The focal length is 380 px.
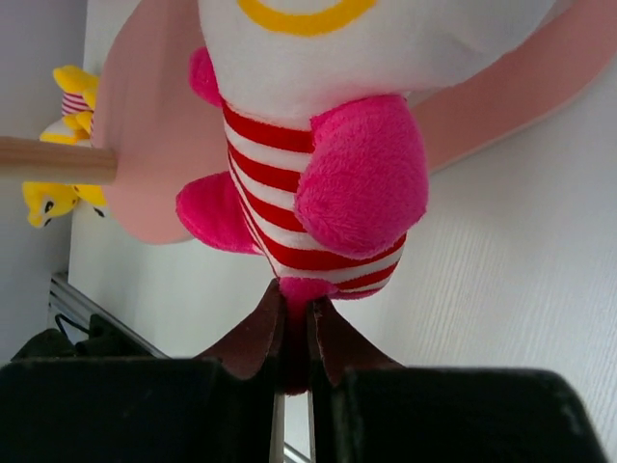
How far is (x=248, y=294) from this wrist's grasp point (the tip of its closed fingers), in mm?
356

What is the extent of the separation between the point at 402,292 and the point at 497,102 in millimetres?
186

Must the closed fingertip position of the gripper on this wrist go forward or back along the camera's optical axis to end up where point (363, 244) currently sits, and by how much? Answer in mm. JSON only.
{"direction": "back", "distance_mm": 66}

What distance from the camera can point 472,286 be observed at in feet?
1.09

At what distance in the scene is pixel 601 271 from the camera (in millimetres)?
278

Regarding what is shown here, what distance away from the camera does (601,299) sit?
0.914 feet

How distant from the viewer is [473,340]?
333 mm

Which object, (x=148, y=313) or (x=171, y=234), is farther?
(x=148, y=313)

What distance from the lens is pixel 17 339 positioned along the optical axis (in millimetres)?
829

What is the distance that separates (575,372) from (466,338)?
0.269 feet

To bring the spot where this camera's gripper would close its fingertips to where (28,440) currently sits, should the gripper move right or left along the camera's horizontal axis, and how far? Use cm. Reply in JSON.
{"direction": "left", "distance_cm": 1.9}

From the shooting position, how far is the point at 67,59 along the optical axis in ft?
2.53

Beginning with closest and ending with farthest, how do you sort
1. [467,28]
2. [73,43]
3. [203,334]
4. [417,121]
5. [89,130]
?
1. [467,28]
2. [417,121]
3. [203,334]
4. [89,130]
5. [73,43]

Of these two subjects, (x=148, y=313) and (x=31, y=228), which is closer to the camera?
(x=148, y=313)

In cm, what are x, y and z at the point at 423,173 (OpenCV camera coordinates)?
(2.6, -1.4, 8.5)

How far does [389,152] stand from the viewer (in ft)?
0.27

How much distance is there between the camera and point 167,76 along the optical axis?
0.26 meters

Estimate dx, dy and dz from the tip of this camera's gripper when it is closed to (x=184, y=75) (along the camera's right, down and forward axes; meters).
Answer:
(-0.078, -0.125, 0.099)

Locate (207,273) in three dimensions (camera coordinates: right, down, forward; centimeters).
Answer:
(-14.3, 5.5, 53.8)

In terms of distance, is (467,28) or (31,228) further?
(31,228)

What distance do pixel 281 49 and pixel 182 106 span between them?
0.640 ft

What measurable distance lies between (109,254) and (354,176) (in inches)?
28.64

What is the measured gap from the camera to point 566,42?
262mm

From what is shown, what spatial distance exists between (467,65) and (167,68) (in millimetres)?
237

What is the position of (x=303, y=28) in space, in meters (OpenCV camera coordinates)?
(-0.001, -0.041, 0.075)

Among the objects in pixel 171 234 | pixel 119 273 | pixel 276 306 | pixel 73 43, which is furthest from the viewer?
pixel 73 43

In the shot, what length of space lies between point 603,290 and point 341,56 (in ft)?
1.00
